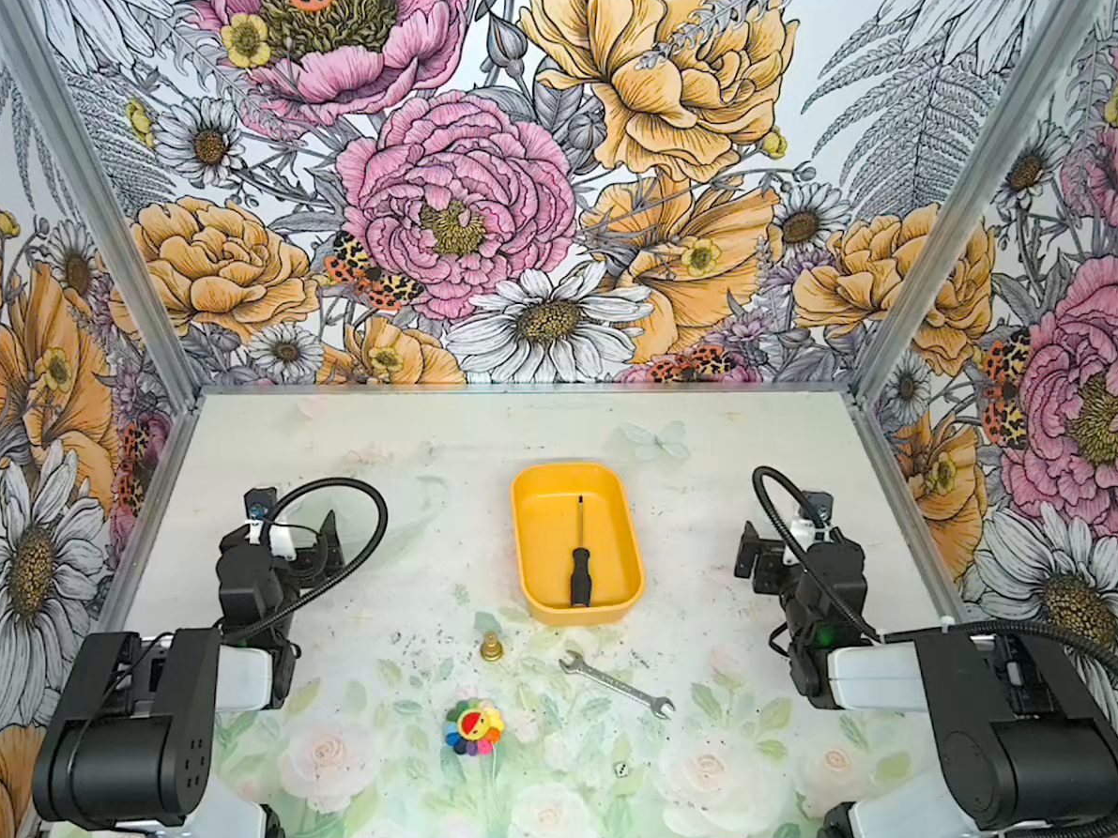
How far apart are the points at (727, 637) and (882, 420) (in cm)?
55.9
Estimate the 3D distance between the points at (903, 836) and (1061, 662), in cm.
20.3
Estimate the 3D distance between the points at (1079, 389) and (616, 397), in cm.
63.6
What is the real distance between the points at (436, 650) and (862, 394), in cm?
87.9
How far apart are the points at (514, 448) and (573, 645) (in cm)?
35.0
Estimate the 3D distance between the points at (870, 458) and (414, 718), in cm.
83.5
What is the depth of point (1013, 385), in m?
0.928
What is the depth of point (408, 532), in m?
1.055
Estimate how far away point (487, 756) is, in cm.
84.0
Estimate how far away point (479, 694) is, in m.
0.894
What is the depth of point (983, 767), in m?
0.467
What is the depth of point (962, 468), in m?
1.036
